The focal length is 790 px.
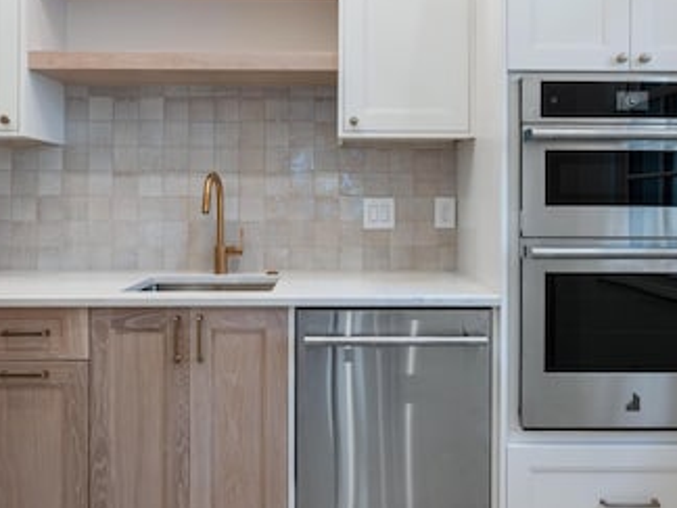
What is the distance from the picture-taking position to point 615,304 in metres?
2.31

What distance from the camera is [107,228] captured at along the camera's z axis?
304 cm

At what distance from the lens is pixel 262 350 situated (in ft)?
7.81

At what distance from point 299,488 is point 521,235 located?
3.25ft

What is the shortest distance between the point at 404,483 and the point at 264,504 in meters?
0.42

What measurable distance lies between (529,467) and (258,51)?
5.68ft

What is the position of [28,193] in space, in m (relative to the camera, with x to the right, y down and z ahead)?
(-1.18, -0.23, 3.02)

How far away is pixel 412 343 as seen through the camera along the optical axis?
2354 mm

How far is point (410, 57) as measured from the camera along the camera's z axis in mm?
2605

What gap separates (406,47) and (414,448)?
1.28 m

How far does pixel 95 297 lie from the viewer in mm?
2355

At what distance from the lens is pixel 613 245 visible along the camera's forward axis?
90.7 inches

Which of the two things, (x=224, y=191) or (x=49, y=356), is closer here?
(x=49, y=356)

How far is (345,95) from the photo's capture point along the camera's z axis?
2.61 metres

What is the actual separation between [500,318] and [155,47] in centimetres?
166

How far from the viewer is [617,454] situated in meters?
2.37

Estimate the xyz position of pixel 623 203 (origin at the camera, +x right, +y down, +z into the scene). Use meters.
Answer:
(0.83, -0.15, 2.30)

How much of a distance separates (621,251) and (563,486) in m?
0.71

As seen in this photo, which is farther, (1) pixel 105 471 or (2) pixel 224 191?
(2) pixel 224 191

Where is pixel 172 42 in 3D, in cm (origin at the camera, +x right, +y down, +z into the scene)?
(-64, -81, 300)
